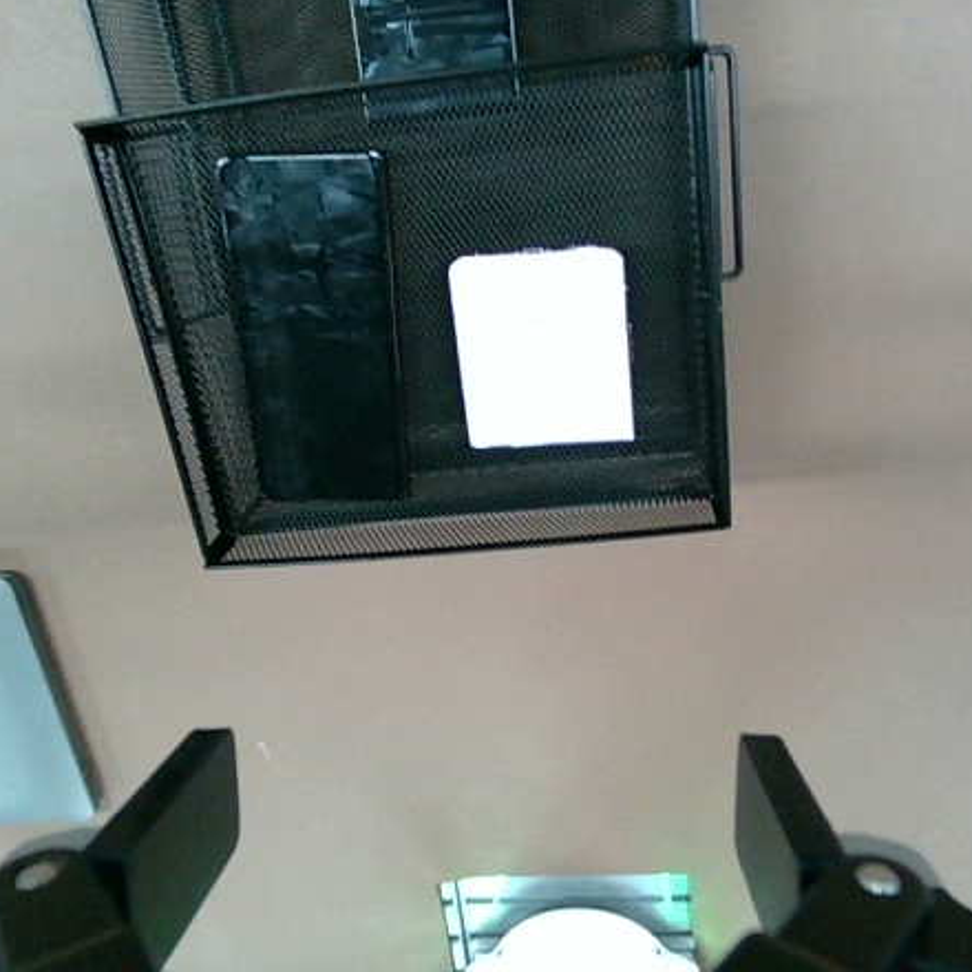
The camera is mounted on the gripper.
**Do you know how wide the small black phone @ (308, 215) is? I need it in millimetres. Leave out the unit.**
71

**Tell me how long the small black phone @ (308, 215) is, end to end. I need it in millimetres. Leave out the unit.**
157

**The small black phone @ (308, 215) — depth? I need it in millimetres. Leave out the unit.**
362

